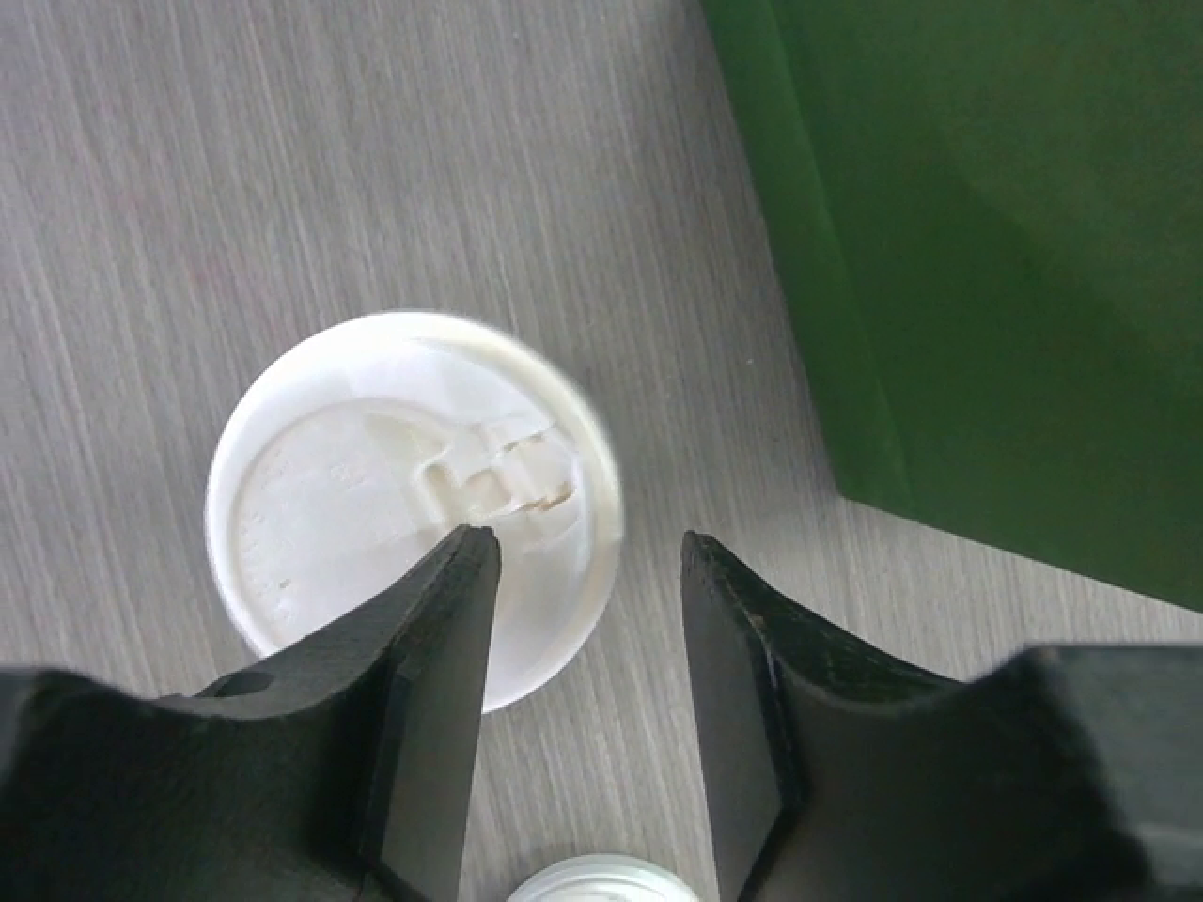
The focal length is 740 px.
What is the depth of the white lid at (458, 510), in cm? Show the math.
Physical size ≈ 8.5 cm
Edges: (217, 450), (616, 550)
Size in pixels = √((616 - 217)² + (550 - 450)²) = 411 px
Depth = focal length × physical size / size in pixels = 740 × 8.5 / 411 = 15.3 cm
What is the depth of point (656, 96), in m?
0.260
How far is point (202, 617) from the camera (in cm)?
26.7
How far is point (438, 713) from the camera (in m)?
0.099
